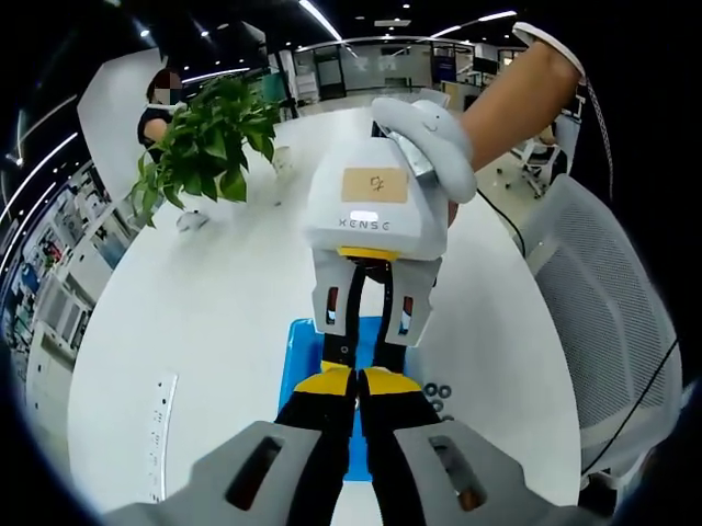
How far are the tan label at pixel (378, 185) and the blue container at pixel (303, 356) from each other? Approximately 22.3 cm
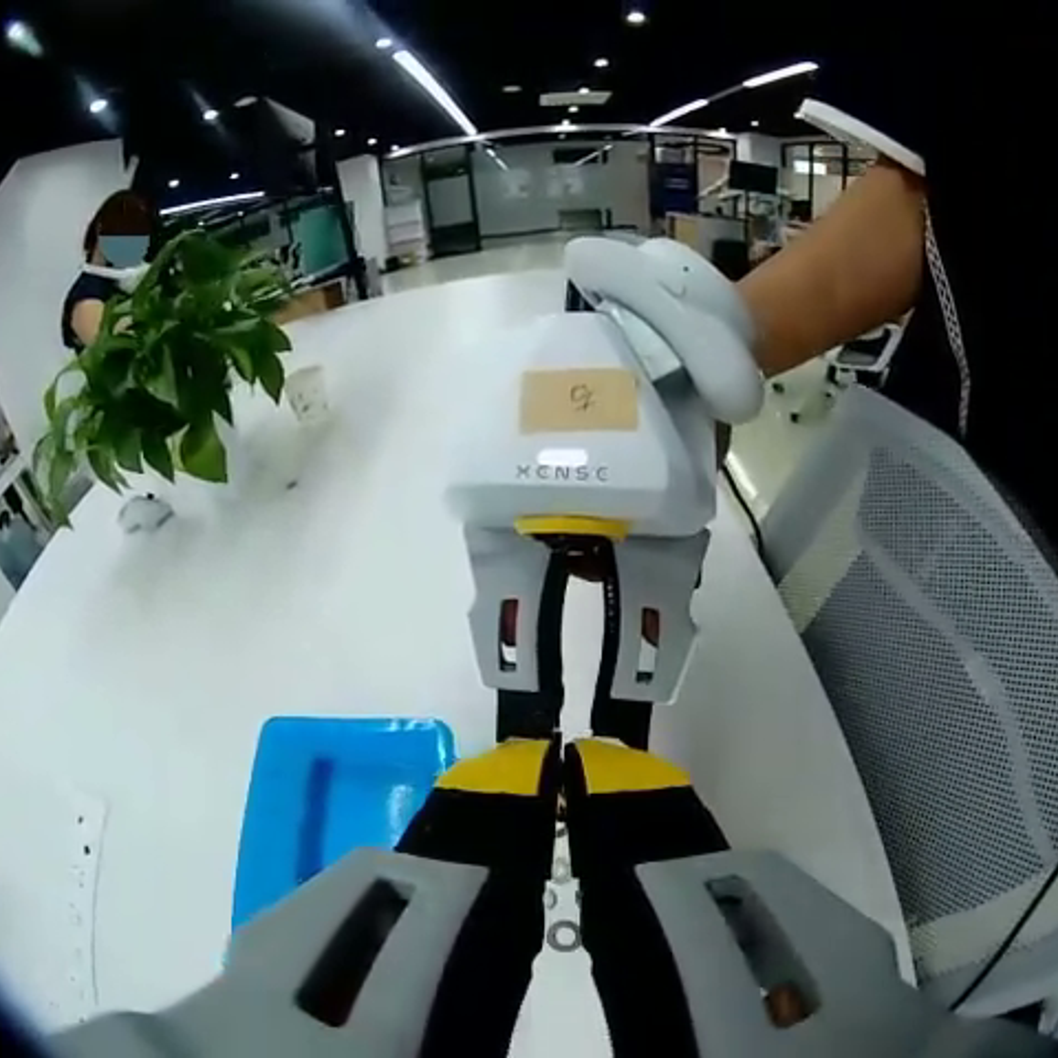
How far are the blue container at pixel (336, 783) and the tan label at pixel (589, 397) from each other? Approximately 28.0 cm
